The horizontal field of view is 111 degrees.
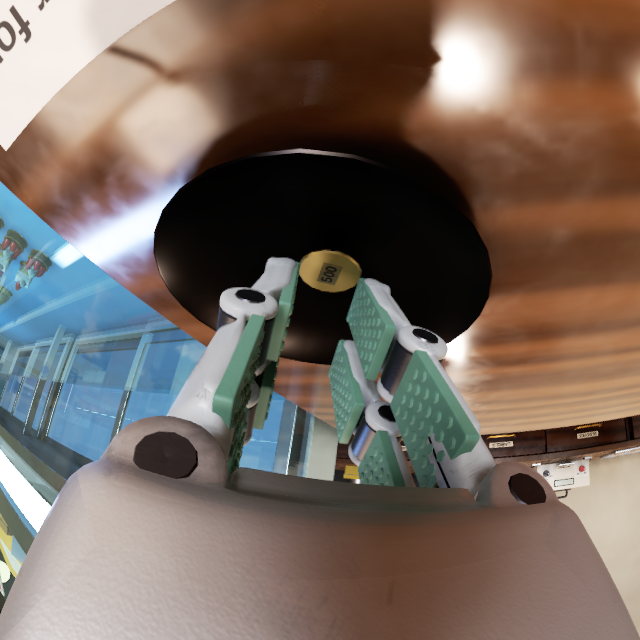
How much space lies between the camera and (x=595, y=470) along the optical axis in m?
1.181

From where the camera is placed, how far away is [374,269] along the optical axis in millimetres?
143

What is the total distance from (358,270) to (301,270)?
0.023m

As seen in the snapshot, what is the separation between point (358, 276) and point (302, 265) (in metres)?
0.023

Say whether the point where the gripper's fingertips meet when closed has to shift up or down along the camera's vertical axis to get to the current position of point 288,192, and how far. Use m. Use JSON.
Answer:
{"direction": "up", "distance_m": 0.054}

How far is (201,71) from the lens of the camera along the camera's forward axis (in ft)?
0.240

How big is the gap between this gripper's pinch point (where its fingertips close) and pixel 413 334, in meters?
0.047

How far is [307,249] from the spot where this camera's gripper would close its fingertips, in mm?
40

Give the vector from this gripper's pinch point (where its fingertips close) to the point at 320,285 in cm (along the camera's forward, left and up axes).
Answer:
(1.4, -0.2, 2.4)

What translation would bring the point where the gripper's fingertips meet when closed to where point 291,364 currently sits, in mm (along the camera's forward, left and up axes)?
(135, 22, -27)

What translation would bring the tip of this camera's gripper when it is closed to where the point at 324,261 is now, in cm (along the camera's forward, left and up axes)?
(0.0, -0.3, 3.2)

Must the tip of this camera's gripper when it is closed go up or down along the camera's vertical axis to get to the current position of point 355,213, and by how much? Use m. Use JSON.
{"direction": "up", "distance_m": 0.048}

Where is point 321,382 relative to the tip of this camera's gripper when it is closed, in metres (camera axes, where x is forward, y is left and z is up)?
(0.166, -0.003, -0.048)

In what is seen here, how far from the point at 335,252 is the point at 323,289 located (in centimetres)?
2.4

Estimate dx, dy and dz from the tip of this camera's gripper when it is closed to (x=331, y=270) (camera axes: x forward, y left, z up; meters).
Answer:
(0.004, -0.006, 0.029)

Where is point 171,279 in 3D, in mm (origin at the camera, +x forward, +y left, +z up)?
(147, 71, 20)

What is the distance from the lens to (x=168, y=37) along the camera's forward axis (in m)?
0.062

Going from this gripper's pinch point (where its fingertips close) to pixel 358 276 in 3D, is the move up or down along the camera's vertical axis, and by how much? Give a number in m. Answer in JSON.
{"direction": "up", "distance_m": 0.027}

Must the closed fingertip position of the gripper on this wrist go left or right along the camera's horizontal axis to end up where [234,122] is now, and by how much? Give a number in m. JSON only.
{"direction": "left", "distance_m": 0.026}

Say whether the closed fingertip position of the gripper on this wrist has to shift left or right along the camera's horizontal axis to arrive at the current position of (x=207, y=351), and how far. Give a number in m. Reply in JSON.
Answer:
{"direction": "left", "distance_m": 0.023}
